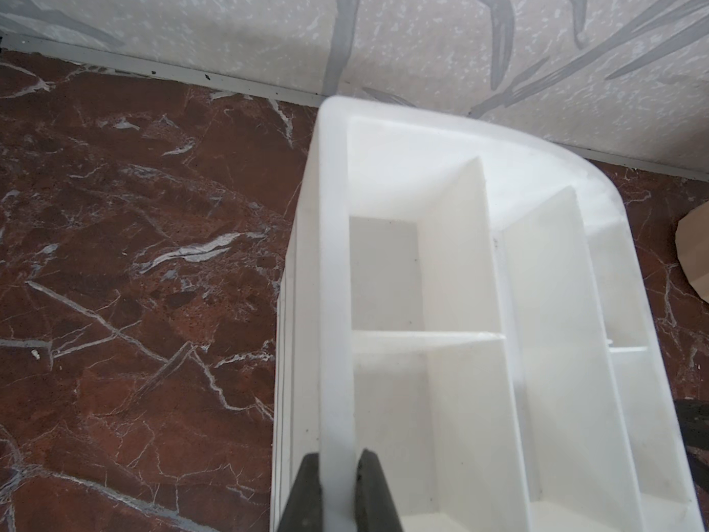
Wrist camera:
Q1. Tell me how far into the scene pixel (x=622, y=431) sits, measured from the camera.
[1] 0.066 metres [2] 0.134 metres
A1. [2] 0.134 metres

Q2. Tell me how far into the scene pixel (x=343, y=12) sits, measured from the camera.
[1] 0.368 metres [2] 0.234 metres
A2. [1] 0.368 metres

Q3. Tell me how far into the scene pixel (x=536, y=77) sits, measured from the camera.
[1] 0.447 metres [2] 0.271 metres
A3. [1] 0.447 metres

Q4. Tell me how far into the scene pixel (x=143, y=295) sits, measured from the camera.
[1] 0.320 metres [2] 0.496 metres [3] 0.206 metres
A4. [1] 0.320 metres

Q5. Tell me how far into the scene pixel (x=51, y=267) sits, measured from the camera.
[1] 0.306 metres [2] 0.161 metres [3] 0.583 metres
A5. [1] 0.306 metres

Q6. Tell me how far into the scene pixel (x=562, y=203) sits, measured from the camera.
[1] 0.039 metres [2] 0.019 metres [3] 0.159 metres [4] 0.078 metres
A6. [3] 0.159 metres

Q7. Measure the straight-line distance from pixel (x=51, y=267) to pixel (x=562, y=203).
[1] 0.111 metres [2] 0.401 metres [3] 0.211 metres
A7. [2] 0.401 metres

